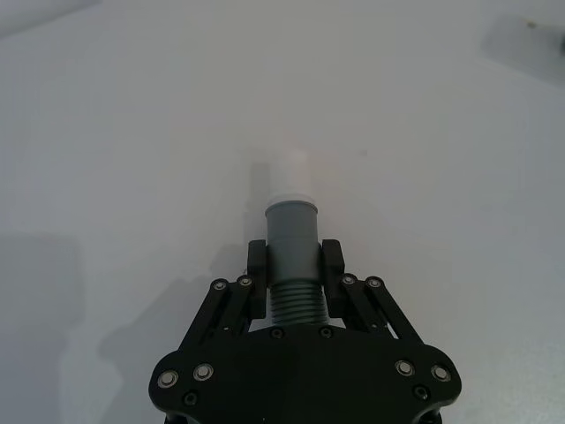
* **distance from camera to the point at x=156, y=227:** 0.192 metres
* **farther one between the point at x=279, y=43 and the point at x=48, y=407:** The point at x=279, y=43
* **closest to lens, the point at x=271, y=129 or the point at x=212, y=321:** The point at x=212, y=321
* **the point at x=257, y=232 to the point at x=190, y=56 straight line:** 0.134 metres
* **viewer distance to the point at x=257, y=232:** 0.192 metres
* **depth of the point at x=190, y=56:** 0.235 metres
* **point-to-point distance the point at x=271, y=129–the point at x=279, y=43:** 0.068 metres
